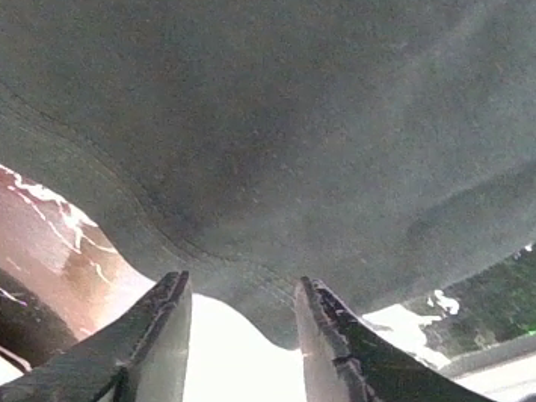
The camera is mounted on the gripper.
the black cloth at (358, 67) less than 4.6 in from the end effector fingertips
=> yep
